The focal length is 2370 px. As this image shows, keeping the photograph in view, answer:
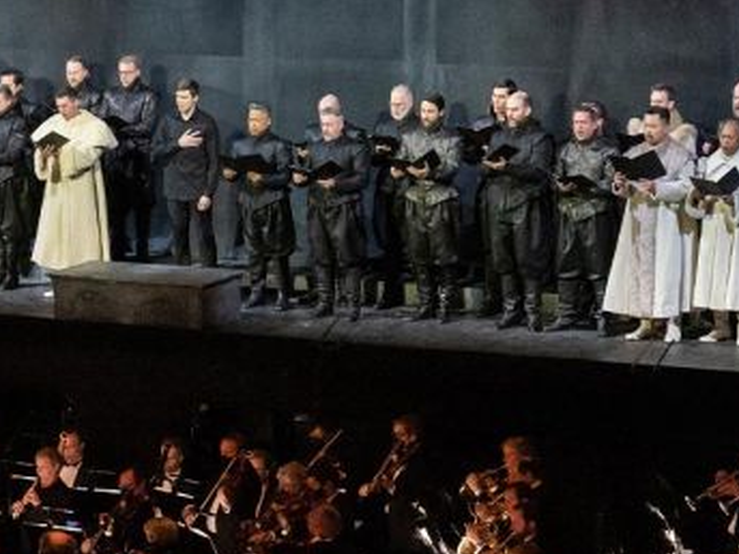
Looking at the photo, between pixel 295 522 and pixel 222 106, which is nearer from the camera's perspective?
pixel 295 522

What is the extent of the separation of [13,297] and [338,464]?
164 inches

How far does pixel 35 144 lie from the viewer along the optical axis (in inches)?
622

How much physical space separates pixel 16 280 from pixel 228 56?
2.56 metres

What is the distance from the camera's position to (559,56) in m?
16.4

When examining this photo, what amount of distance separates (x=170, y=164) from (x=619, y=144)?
3116 millimetres

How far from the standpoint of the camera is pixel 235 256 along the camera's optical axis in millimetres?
16505

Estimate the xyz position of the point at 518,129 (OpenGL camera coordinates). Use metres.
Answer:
(0.92, 0.91, -14.65)

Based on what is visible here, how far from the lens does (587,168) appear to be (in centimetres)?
1436

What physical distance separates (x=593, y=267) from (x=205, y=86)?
426 centimetres

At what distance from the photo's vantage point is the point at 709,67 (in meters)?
16.0

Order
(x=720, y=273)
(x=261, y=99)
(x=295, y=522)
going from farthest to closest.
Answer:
(x=261, y=99) → (x=720, y=273) → (x=295, y=522)

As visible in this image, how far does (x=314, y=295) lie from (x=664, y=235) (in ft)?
8.49

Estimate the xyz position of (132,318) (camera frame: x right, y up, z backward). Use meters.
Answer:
(-1.46, -0.26, -14.60)

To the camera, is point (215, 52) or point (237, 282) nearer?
point (237, 282)

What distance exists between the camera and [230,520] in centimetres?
1143

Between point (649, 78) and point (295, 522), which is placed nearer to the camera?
point (295, 522)

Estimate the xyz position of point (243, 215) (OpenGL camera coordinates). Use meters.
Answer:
(-0.81, 0.39, -15.23)

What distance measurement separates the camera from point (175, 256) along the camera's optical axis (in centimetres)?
1607

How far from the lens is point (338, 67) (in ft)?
56.3

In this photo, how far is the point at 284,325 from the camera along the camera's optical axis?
14746 millimetres

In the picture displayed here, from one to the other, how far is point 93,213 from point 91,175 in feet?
0.87

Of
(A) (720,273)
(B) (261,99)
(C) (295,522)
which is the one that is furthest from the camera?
(B) (261,99)
